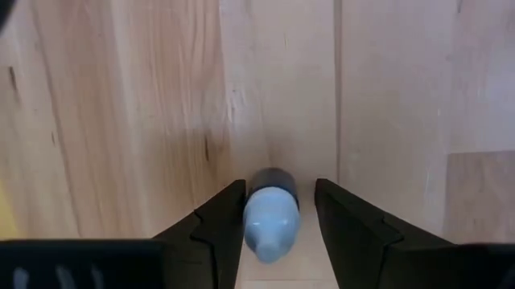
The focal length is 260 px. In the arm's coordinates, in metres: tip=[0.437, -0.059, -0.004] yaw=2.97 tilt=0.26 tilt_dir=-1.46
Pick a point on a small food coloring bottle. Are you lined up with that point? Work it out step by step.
Small food coloring bottle: pixel (270, 221)
Going straight down, the gripper lands at: (283, 192)
Error right in the picture ~ -0.005 m
Error up in the picture ~ -0.002 m
Picture right, in the arm's axes = (cos(yaw), sin(yaw)) = (cos(2.97), sin(2.97)) = (-0.985, 0.171)
Picture up, in the arm's axes = (-sin(yaw), cos(yaw)) = (-0.171, -0.985)
Move = error right * picture right + error up * picture up = -0.005 * (-0.985, 0.171) + (-0.002) * (-0.171, -0.985) = (0.005, 0.001) m
New position = tip + move = (0.437, -0.059) + (0.005, 0.001) = (0.442, -0.058) m
Distance to move = sqrt(0.005**2 + 0.001**2) = 0.005 m
Lined up (within 0.02 m)? 0.005 < 0.02, so yes
